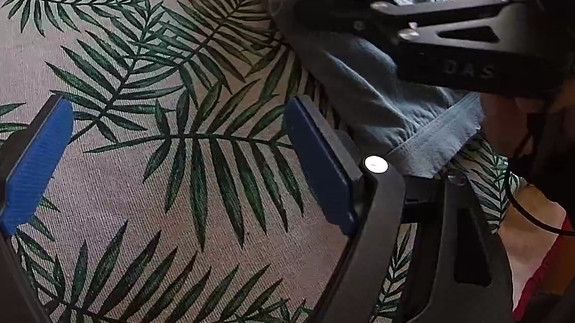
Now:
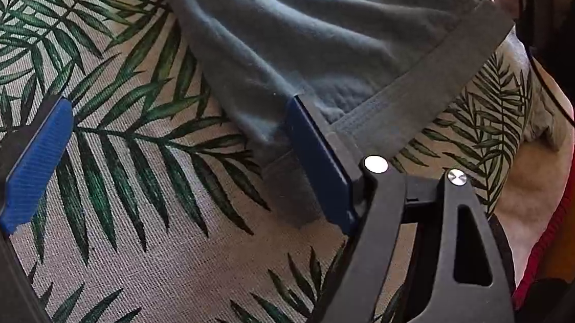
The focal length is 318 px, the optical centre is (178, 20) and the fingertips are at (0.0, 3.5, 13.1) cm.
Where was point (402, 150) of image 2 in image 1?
[447, 163]
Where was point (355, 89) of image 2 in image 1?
[424, 113]
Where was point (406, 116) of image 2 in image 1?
[453, 135]
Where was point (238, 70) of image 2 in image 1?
[356, 94]
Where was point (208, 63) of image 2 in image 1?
[335, 91]
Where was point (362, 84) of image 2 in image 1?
[426, 110]
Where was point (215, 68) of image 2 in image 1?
[340, 94]
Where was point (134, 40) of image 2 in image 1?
[268, 69]
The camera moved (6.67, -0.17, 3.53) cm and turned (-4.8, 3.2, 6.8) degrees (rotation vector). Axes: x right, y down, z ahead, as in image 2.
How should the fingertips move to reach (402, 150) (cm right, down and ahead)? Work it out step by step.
Match in image 1: (447, 163)
Lens distortion: too large to triangulate
Depth ≈ 11.4 cm
Right of the camera ≈ 10.7 cm
Down from the camera ≈ 6.2 cm
From the fingertips = (right, down, depth) - fingertips = (10.7, 6.2, 11.4) - (0.0, 3.5, 13.1) = (10.7, 2.7, -1.7) cm
Between the fingers? no
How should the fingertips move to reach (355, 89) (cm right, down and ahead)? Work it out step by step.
Match in image 1: (424, 113)
Lens distortion: too large to triangulate
Depth ≈ 12.3 cm
Right of the camera ≈ 7.9 cm
Down from the camera ≈ 3.1 cm
From the fingertips = (right, down, depth) - fingertips = (7.9, 3.1, 12.3) - (0.0, 3.5, 13.1) = (7.9, -0.4, -0.8) cm
Between the fingers? no
